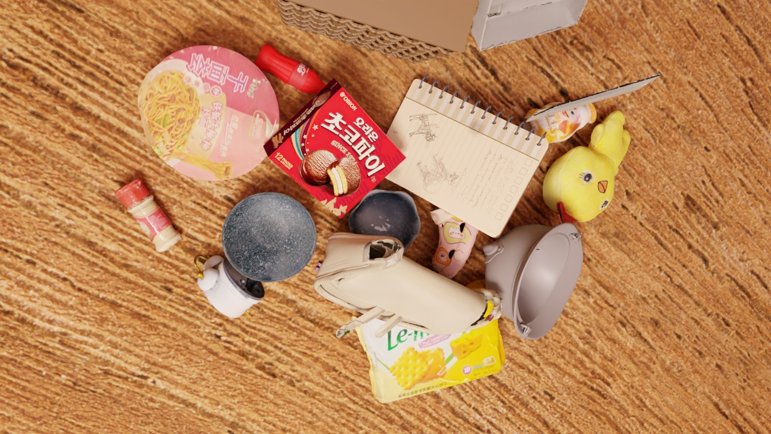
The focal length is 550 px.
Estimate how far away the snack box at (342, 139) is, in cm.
77.4
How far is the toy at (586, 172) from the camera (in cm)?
88.2
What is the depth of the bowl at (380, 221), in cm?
85.8
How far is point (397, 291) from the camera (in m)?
0.713
